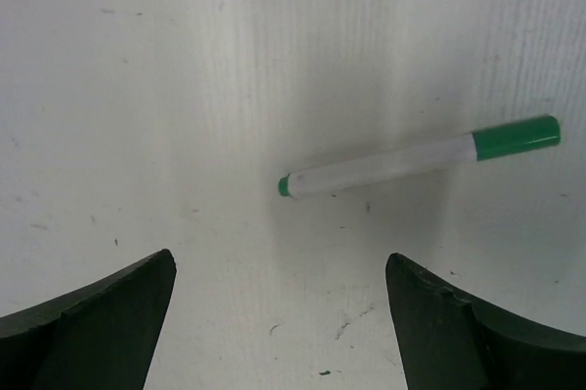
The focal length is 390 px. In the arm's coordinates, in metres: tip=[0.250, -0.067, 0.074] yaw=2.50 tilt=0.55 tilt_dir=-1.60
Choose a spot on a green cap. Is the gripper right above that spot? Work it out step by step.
Green cap: pixel (539, 132)
Going straight down, the gripper lands at: (324, 204)
Gap right in the picture ≈ 0.088 m
Gap up in the picture ≈ 0.047 m
Picture right, in the arm's axes = (cos(yaw), sin(yaw)) = (cos(2.50), sin(2.50)) = (-0.801, 0.598)
Picture up, in the arm's axes = (-sin(yaw), cos(yaw)) = (-0.598, -0.801)
Move = gap right × picture right + gap up × picture up = 0.088 × (-0.801, 0.598) + 0.047 × (-0.598, -0.801) = (-0.099, 0.015) m
Target = tip + move = (0.250, -0.067) + (-0.099, 0.015) = (0.151, -0.052) m
Distance to move = √((-0.099)² + 0.015²) = 0.100 m
Lined up (within 0.02 m)? 0.100 ≥ 0.02, so no
